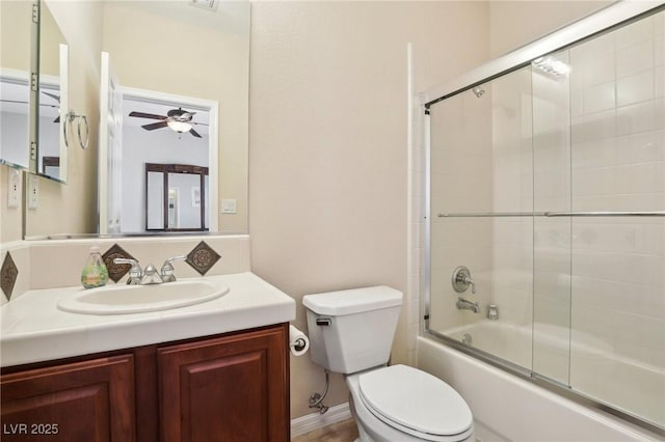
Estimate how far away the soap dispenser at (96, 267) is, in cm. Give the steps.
Edges: (94, 246), (94, 288)
Actual size: about 14.3 cm
Size in pixels = 288 - 246 = 42 px
Focal length: about 320 px
Distance from the camera = focal length * actual size / size in pixels = 320 * 14.3 / 42 = 109.0 cm
